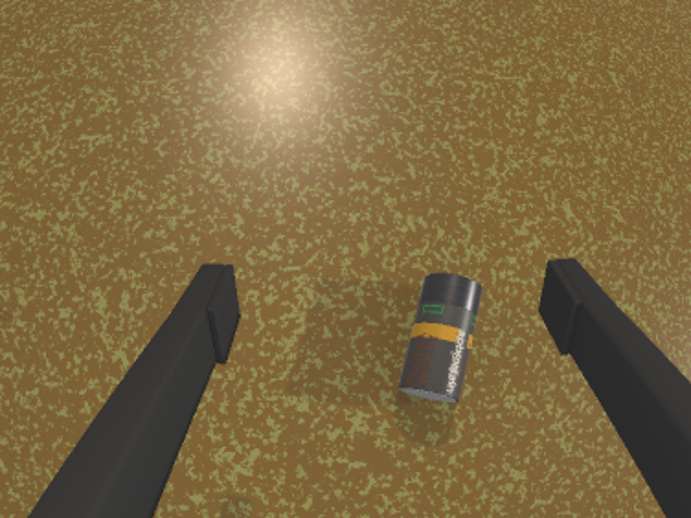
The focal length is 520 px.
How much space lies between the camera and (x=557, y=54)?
0.295m

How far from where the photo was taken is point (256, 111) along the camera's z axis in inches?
9.85

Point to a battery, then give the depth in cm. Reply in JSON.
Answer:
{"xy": [441, 338], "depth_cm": 20.2}

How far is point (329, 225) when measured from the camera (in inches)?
9.35

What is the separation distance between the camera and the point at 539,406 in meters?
0.225

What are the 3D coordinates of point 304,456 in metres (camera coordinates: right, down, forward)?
(-0.017, 0.082, 0.205)

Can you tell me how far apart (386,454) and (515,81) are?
21.6cm

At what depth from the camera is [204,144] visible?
0.790 ft

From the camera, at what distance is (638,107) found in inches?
11.51

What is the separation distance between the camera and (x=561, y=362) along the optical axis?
233mm

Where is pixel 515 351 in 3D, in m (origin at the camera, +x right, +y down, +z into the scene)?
(0.079, 0.044, 0.231)

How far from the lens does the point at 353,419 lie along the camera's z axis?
21.3 centimetres
